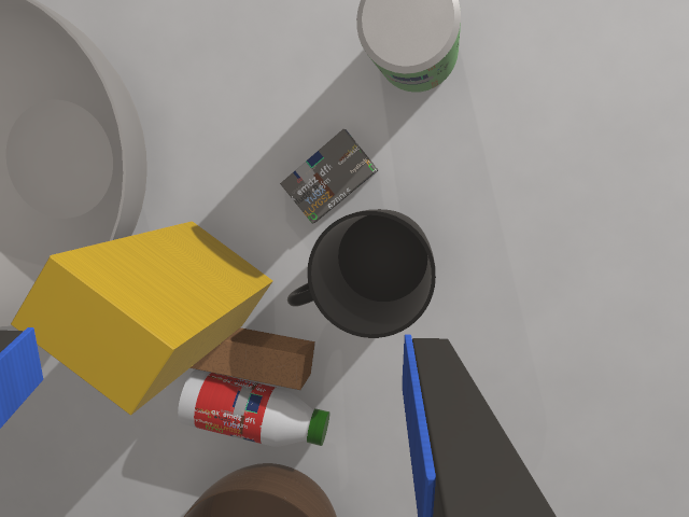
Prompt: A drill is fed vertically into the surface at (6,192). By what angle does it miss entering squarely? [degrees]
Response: ~35°

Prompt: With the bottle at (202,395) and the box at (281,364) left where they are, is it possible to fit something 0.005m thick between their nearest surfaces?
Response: Yes

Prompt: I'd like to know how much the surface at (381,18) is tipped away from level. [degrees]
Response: ~0°

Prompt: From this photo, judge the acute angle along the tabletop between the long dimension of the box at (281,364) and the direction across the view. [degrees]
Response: ~8°

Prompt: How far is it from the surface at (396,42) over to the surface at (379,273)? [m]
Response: ~0.206m

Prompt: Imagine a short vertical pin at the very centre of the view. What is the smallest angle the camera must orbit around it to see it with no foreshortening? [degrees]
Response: ~77°

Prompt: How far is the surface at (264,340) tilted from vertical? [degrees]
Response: ~0°

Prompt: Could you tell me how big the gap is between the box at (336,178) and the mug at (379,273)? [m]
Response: ~0.018m

